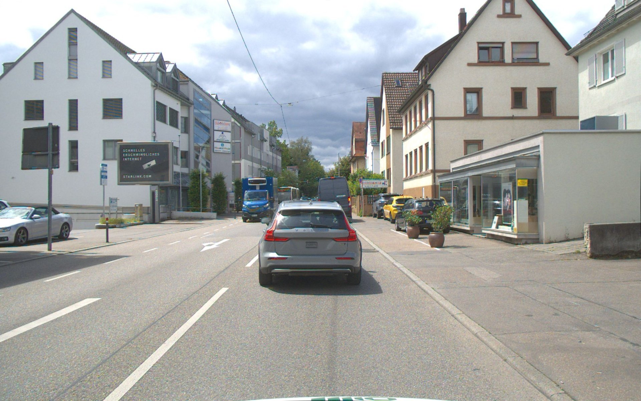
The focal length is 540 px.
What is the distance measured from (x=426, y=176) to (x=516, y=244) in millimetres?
16691

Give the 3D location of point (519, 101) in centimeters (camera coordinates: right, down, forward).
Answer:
(1124, -526, 3119)

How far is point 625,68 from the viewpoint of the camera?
21.6 metres

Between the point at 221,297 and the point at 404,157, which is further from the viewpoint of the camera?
the point at 404,157

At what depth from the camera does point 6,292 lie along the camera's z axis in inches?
369

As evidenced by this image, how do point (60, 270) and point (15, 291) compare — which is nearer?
point (15, 291)

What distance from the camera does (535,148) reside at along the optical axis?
16.1 meters

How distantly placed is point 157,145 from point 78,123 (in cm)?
1151

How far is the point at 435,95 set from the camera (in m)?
31.0

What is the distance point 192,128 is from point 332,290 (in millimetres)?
47009

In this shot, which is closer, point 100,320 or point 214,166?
point 100,320

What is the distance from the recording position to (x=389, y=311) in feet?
24.8

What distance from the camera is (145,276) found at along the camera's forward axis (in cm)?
1091

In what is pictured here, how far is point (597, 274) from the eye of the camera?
10.1 metres

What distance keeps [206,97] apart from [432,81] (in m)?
30.1

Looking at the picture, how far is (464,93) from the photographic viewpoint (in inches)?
1221

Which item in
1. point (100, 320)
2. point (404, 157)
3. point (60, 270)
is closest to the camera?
point (100, 320)

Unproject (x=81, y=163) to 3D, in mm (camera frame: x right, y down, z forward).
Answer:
(-20047, -2599, 44318)

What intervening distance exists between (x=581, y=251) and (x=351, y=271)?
23.3 ft

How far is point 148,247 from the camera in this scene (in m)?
18.7

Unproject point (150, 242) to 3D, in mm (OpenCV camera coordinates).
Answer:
(-6914, 1695, 21276)

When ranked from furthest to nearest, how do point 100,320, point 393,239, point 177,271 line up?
point 393,239 > point 177,271 > point 100,320

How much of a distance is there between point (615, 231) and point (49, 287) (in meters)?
12.3
